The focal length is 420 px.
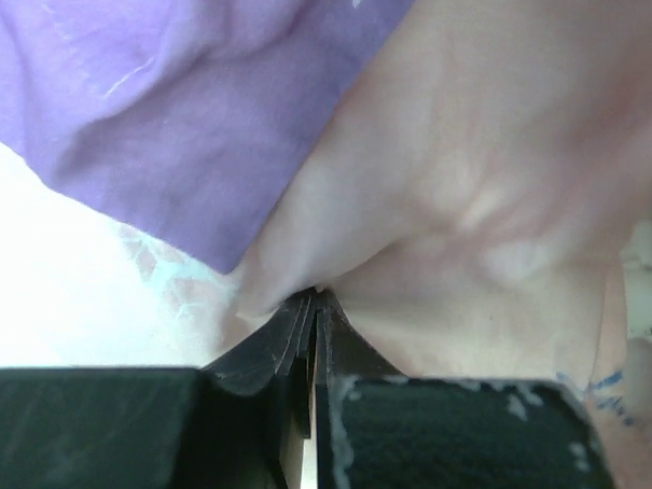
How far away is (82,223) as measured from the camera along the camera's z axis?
0.440 ft

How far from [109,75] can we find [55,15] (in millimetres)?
16

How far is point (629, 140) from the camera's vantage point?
0.126 m

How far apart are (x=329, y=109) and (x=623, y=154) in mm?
90

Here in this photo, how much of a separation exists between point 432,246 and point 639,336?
9.8cm

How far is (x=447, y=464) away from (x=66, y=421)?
30 mm

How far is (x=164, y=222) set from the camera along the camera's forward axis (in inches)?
5.10

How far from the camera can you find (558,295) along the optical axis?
0.155m

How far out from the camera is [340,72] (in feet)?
0.373

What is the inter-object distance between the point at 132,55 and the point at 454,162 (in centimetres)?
8.9

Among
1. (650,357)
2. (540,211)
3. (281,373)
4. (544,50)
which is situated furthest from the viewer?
(650,357)

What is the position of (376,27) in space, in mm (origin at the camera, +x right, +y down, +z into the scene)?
(12, -54, 107)

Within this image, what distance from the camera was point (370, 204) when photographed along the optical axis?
128 millimetres

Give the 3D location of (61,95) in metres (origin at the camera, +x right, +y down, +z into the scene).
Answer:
(-0.066, -0.037, 0.107)

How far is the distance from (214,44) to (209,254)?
6.1 cm

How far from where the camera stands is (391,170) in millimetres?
123

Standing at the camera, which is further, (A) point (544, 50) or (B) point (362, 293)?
(B) point (362, 293)

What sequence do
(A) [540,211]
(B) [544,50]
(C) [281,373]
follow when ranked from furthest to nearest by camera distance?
1. (A) [540,211]
2. (B) [544,50]
3. (C) [281,373]

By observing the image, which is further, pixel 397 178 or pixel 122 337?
pixel 122 337

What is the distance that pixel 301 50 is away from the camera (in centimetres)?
10.9

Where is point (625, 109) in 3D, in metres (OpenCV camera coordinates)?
(0.084, -0.038, 0.121)

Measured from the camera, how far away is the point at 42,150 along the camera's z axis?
0.374ft

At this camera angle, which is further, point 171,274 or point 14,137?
point 171,274
